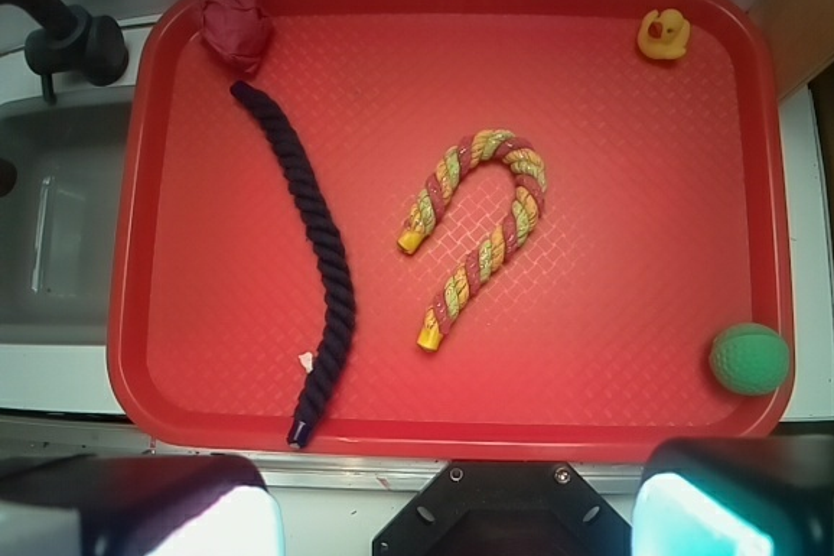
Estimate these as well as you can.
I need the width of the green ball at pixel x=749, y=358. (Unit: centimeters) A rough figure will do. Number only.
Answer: 4
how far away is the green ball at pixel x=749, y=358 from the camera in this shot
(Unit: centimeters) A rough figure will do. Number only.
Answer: 26
